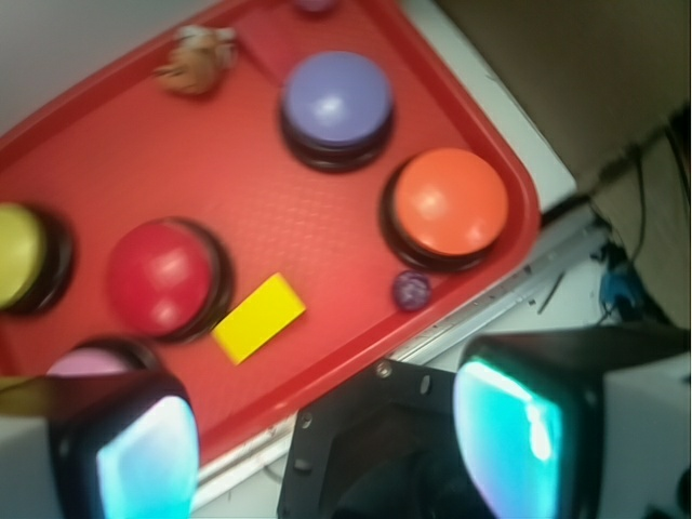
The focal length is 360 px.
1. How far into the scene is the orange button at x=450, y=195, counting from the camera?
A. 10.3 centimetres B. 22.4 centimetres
B
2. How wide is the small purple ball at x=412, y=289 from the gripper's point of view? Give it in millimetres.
24 millimetres.
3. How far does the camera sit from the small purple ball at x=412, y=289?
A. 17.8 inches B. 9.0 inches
B
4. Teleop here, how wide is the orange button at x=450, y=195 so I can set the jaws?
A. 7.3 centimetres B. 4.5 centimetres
A
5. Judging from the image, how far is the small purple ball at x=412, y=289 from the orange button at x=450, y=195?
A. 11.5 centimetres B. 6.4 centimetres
B
